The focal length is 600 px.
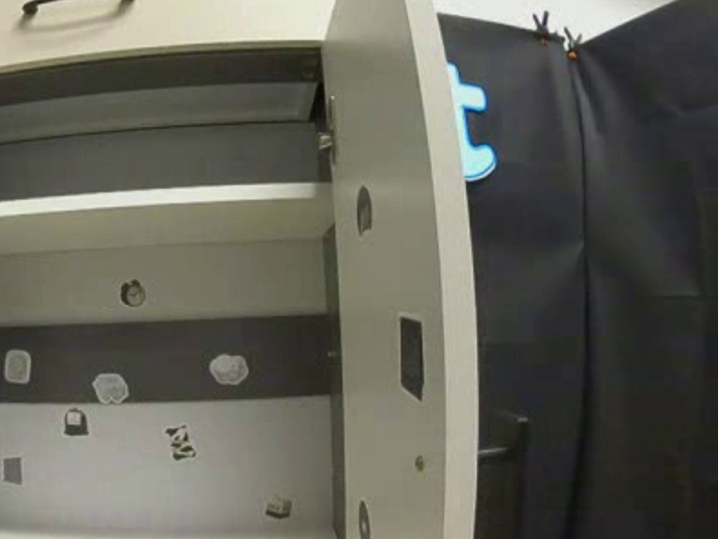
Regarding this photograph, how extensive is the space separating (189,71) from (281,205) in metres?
0.180

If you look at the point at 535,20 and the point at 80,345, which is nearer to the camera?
the point at 80,345

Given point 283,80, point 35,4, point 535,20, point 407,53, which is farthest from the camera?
point 535,20

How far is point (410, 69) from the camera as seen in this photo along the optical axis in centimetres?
25.9

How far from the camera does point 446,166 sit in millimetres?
246

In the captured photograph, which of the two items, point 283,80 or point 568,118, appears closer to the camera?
point 283,80

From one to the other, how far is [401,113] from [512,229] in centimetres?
82.9

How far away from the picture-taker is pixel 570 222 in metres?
1.102

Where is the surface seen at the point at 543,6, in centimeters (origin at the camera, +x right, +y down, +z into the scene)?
(46.7, -71.5, 122.7)

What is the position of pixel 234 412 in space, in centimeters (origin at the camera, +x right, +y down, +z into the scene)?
(-16.1, 21.5, 73.3)

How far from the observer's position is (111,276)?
2.336 feet

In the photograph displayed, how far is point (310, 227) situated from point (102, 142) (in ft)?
1.052

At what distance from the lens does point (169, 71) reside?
0.515 meters

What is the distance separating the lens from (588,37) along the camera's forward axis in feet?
4.049

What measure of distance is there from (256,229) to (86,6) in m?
0.338

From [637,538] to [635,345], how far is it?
419 mm

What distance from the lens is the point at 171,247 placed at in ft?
2.414

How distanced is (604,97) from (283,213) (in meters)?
0.872

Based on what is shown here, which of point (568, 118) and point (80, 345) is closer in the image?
point (80, 345)

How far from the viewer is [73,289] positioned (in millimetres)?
697

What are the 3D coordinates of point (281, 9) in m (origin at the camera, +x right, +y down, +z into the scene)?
(-0.063, -0.279, 0.498)

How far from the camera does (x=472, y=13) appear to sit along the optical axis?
3.824 feet

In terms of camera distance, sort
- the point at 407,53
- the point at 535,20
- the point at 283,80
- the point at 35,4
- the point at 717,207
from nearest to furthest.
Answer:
the point at 407,53
the point at 35,4
the point at 283,80
the point at 717,207
the point at 535,20
